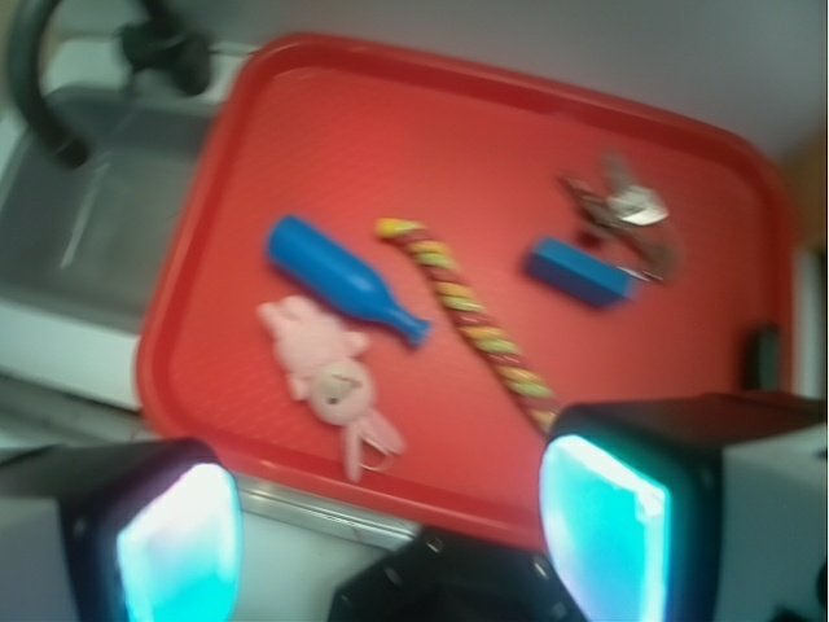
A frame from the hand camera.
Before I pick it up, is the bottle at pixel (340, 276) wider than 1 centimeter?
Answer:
Yes
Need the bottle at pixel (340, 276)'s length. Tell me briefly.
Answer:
It comes to about 10.9 centimeters.
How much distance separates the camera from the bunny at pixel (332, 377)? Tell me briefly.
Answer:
It's about 22.5 centimeters away.
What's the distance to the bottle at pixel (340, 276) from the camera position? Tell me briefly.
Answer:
Depth: 24.0 centimeters.
